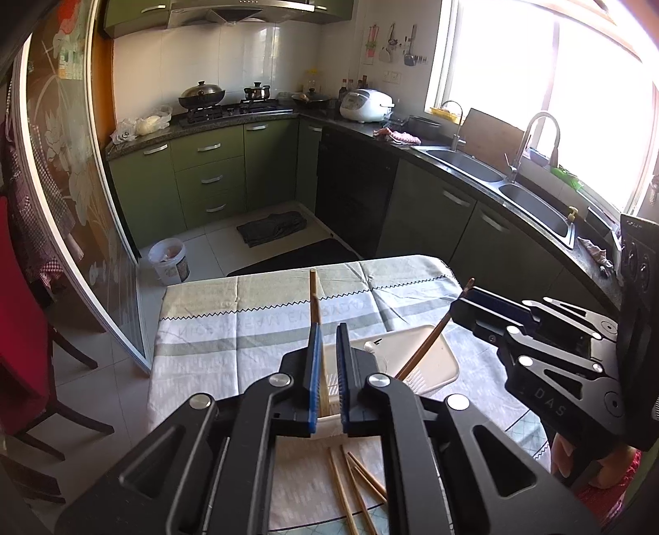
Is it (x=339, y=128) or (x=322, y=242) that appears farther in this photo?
(x=322, y=242)

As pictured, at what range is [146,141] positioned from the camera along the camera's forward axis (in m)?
1.02

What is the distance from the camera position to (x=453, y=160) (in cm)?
109.2

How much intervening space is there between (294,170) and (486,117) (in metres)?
1.36

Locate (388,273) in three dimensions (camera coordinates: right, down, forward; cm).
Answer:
(12.4, 0.8, 50.8)

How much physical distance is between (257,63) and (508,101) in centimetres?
180.9

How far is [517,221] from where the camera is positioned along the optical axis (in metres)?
0.67

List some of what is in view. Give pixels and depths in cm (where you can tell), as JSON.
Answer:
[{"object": "pale chopstick", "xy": [314, 296]}, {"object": "sink counter", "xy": [515, 194], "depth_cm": 91.0}, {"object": "white utensil holder", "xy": [428, 358], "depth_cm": 20.9}, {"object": "bucket", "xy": [169, 261], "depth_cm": 120.3}, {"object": "cloth-covered table", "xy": [231, 329], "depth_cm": 38.0}]

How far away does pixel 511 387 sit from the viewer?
0.09m

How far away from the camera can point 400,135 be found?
1.06 meters

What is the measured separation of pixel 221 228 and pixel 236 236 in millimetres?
155

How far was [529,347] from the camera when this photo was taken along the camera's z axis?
0.320ft

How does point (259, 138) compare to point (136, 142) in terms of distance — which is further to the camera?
point (259, 138)

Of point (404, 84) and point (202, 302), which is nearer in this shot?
point (202, 302)

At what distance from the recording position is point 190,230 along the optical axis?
1.60 m

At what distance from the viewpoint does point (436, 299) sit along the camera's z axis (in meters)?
0.47

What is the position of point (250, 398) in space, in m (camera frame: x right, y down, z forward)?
(-0.024, 0.040, 0.069)

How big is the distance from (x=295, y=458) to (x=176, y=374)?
0.21m
